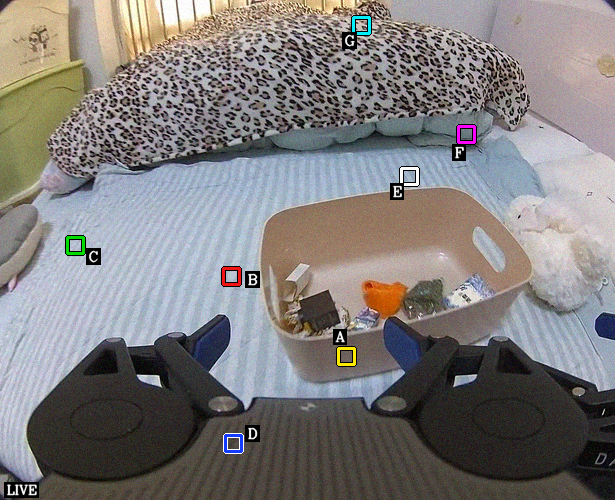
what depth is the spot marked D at roughly 0.047 metres
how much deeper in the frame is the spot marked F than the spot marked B roughly 0.286 metres
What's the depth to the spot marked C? roughly 0.507 metres
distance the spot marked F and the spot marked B roughly 0.767 metres
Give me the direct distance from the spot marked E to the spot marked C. roughly 0.810 metres
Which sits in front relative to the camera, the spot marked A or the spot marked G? the spot marked A
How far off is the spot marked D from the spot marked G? roughly 0.884 metres
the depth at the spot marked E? roughly 0.636 metres
